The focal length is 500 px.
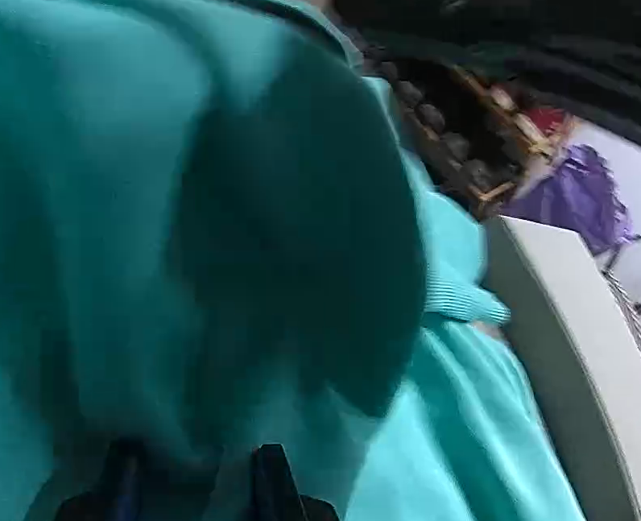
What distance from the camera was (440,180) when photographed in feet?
4.657

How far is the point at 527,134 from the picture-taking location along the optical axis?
1.261 meters

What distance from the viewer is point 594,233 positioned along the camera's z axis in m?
1.102

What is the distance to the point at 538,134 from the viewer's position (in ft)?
4.032

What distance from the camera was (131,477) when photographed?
0.093m

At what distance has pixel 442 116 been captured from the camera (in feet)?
4.725

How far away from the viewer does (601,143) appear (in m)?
1.255

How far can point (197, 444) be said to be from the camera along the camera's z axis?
0.113 m
